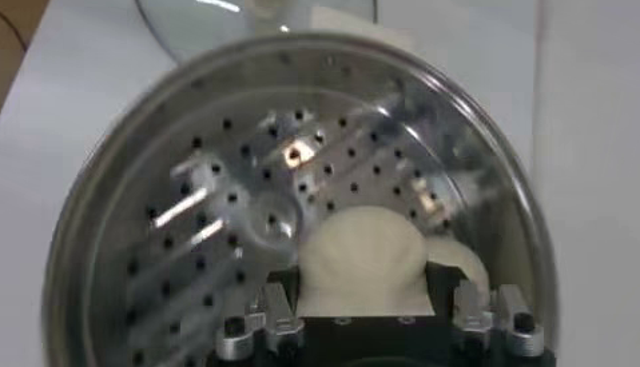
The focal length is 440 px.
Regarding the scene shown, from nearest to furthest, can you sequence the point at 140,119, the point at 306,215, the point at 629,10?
the point at 140,119 < the point at 306,215 < the point at 629,10

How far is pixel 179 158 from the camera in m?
0.304

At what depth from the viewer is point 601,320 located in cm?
46.5

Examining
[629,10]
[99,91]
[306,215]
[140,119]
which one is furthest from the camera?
[629,10]

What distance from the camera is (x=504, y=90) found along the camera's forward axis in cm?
60.0

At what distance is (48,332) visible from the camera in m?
0.202

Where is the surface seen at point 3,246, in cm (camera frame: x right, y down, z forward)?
(-27.1, 5.4, 39.1)

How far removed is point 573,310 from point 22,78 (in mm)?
633

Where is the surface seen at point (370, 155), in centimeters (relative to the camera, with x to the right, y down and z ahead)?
(4.1, -2.2, 35.1)

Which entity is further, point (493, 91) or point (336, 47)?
point (493, 91)

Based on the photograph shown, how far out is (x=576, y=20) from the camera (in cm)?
58.9

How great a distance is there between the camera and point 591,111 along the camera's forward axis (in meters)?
0.536

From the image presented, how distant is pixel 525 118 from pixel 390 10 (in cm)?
24.2

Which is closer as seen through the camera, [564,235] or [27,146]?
[27,146]

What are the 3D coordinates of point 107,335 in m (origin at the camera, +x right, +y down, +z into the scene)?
(-0.123, 0.089, 0.264)

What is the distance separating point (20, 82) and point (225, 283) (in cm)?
29.9

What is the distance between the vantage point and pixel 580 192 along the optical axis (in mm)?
525

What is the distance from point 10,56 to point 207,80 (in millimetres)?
1149

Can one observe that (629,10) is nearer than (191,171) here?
No

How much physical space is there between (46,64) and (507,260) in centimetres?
45.1

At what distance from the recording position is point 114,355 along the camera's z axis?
264 millimetres

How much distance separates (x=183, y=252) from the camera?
0.292 m

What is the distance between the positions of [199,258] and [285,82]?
14.0 centimetres
